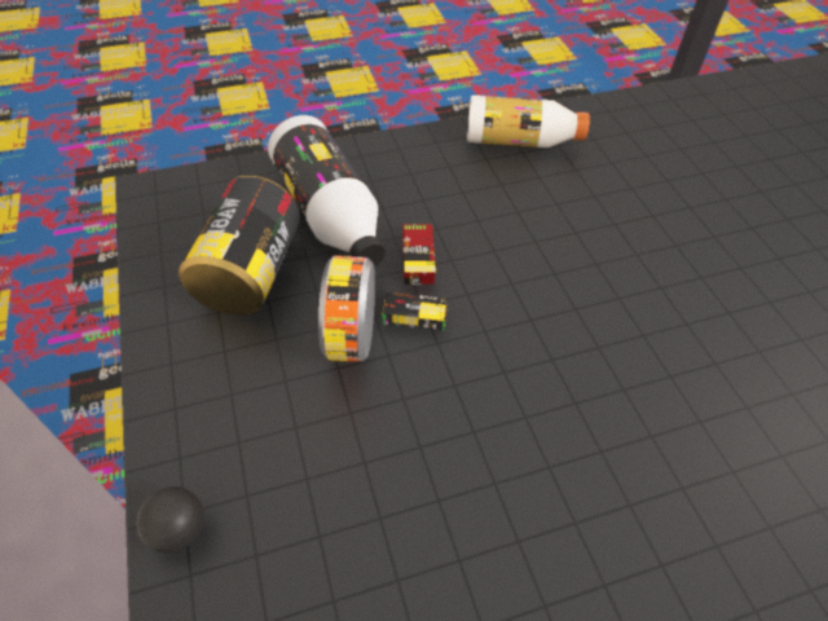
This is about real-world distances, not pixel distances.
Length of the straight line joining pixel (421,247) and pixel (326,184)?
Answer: 4 inches
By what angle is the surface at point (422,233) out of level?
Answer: 0°
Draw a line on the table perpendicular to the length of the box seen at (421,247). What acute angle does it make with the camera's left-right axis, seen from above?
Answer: 3°
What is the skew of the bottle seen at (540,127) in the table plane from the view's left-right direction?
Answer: 5°
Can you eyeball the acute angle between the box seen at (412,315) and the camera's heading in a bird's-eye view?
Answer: 84°
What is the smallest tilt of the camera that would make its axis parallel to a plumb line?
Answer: 38°
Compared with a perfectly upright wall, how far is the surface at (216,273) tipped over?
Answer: 0°
